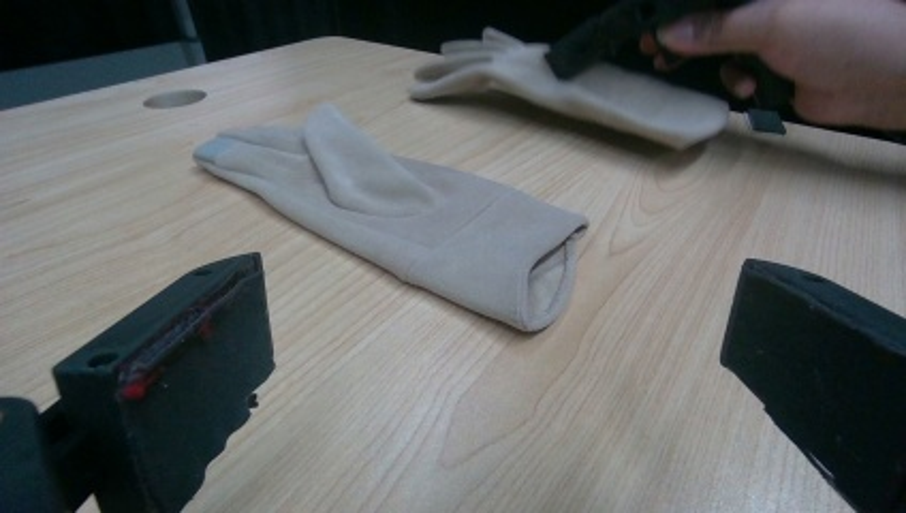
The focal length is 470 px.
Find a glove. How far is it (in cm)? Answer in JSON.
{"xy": [625, 101], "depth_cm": 31.3}
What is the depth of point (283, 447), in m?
0.140
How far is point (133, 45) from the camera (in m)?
1.269
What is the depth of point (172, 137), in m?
0.331
